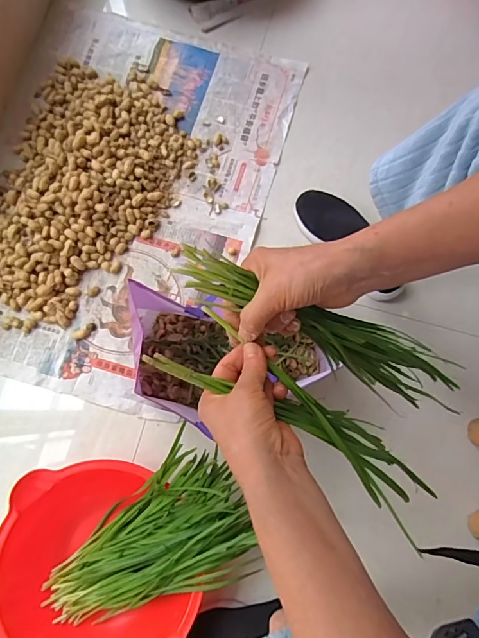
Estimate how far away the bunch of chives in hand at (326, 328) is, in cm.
39.0
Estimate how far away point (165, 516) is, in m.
0.604
